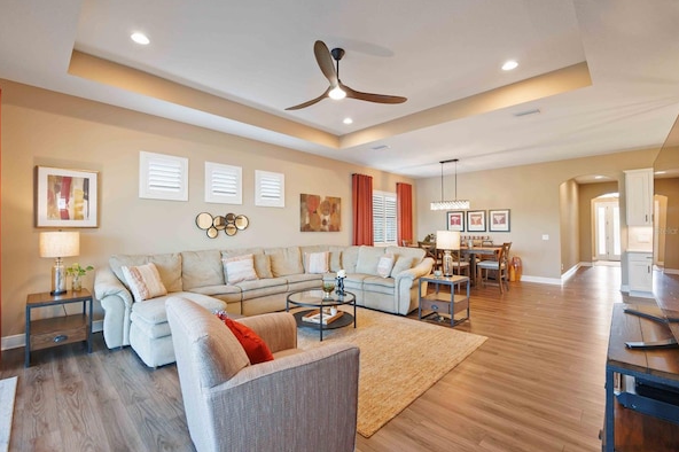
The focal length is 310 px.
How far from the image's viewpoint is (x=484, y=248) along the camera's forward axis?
7.24 m

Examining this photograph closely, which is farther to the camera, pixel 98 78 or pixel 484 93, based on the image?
pixel 484 93

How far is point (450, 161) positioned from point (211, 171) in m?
5.26

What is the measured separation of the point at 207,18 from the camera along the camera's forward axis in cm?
273

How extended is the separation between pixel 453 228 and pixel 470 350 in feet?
20.4

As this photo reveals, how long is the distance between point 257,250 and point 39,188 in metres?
2.82

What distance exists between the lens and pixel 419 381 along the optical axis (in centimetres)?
269

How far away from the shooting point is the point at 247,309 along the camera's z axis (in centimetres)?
431

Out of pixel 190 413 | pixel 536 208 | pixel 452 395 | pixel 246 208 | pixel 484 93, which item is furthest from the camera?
pixel 536 208

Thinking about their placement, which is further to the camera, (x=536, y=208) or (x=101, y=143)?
(x=536, y=208)

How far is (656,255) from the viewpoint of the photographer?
1.84m

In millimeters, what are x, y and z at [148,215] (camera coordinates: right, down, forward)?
(-2670, -149, 4242)

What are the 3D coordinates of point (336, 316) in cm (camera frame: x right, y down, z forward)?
(-5, 116, 396)

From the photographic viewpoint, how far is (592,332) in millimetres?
3977

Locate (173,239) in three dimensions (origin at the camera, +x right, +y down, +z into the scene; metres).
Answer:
(-2.45, 0.20, 4.50)

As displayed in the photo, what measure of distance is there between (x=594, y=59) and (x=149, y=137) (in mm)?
5229

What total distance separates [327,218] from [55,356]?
4.87 m

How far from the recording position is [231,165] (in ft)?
17.0

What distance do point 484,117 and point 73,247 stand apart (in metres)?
5.37

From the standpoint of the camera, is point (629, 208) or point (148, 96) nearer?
point (148, 96)

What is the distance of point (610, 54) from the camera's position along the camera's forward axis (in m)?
2.96

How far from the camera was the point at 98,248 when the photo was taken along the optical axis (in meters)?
3.79

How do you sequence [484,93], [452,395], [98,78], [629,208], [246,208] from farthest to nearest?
1. [629,208]
2. [246,208]
3. [484,93]
4. [98,78]
5. [452,395]
